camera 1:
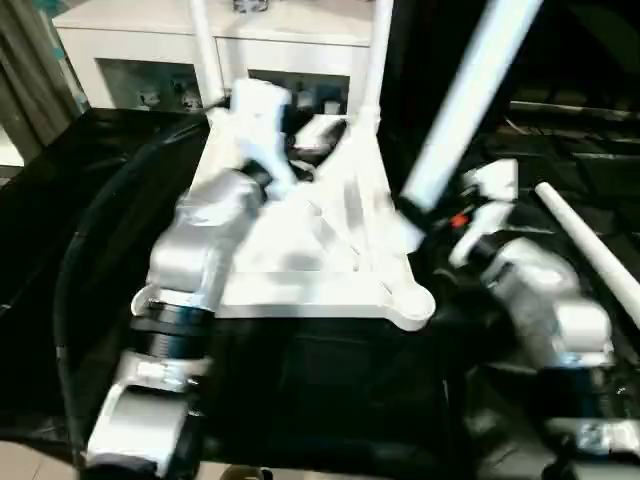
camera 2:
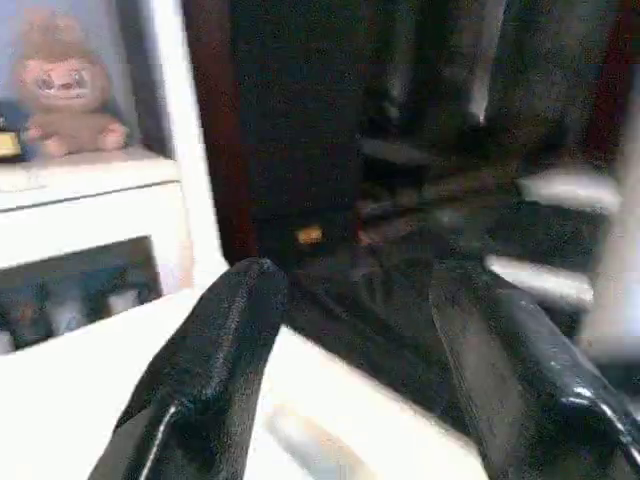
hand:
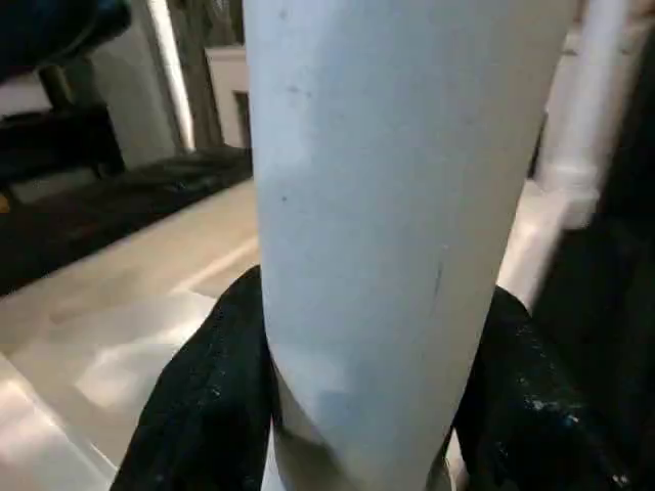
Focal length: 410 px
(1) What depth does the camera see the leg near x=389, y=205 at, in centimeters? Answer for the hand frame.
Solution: 5.1 cm
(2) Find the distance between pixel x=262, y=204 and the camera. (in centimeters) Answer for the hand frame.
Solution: 6.2 cm
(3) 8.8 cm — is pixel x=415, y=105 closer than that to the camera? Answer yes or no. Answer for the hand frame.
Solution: yes
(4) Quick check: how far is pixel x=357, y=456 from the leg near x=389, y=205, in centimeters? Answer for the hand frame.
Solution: 4.7 cm
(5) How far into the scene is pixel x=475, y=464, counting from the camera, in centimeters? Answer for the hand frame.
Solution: 6.8 cm
